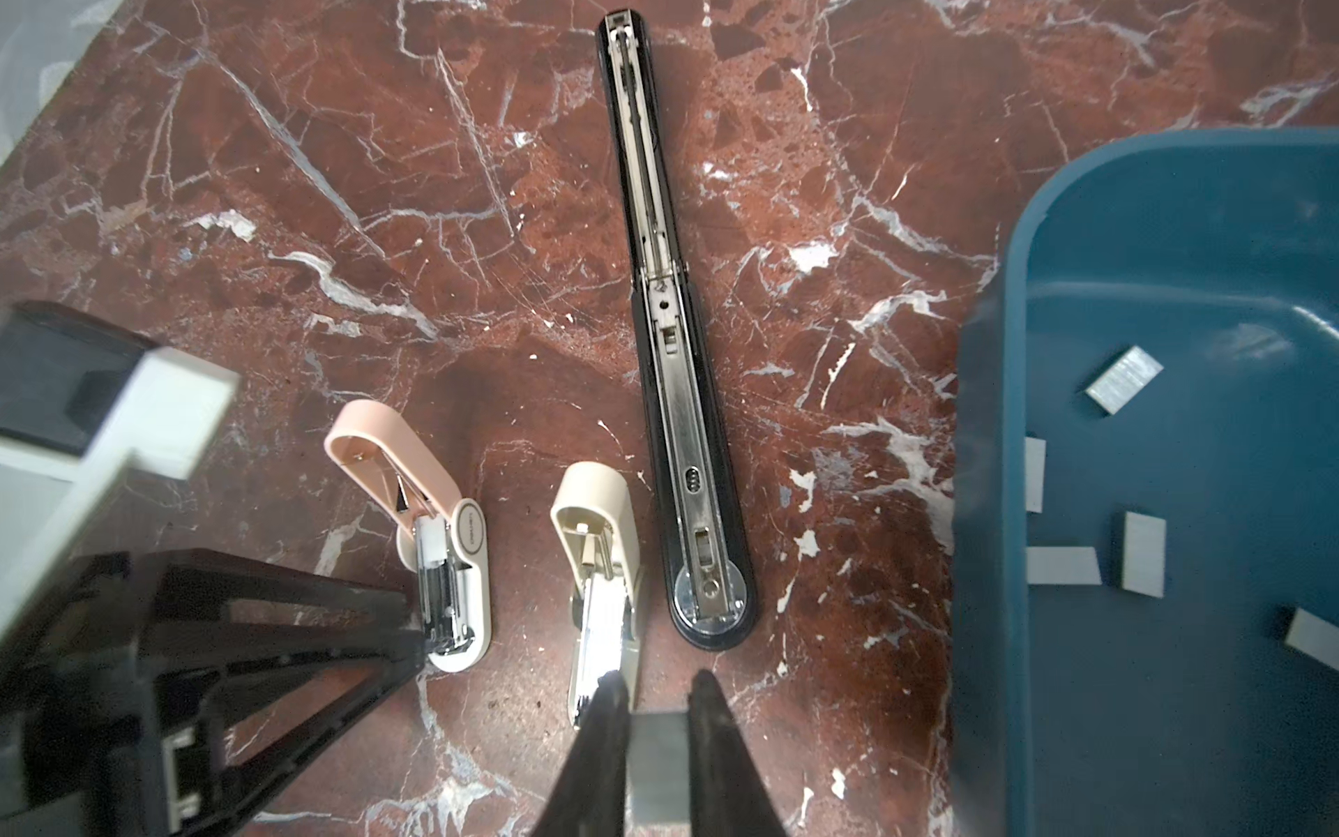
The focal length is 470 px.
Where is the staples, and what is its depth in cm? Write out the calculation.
Pixel: (1144, 555)
Endpoints: (1142, 593), (1145, 515)
Apparent size = √((1145 - 1142)² + (593 - 515)²) = 78 px
Actual size ≈ 2.6 cm
Distance = focal length · actual size / apparent size = 470 · 2.6 / 78 = 15.7 cm
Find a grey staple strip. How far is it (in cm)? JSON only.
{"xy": [656, 761], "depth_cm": 8.5}
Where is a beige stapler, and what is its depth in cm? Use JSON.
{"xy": [598, 572], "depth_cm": 18.1}
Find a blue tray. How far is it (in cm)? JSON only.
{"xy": [1160, 724], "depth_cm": 16.1}
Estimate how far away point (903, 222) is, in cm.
22.0
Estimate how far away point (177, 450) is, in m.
0.13
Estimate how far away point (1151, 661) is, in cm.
16.5
